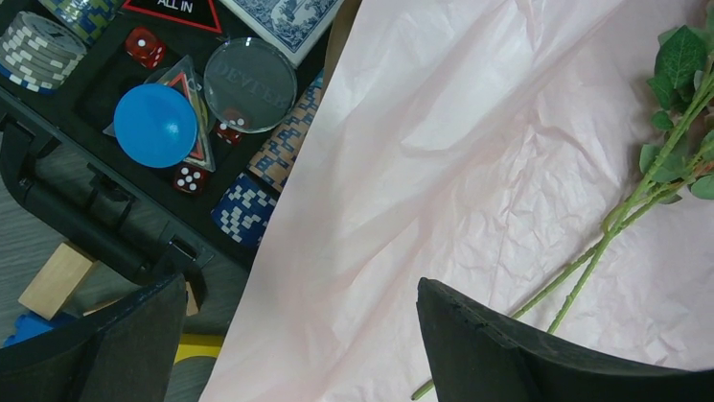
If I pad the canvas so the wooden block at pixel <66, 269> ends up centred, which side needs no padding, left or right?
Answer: right
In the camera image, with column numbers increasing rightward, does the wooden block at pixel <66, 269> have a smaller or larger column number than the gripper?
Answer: smaller
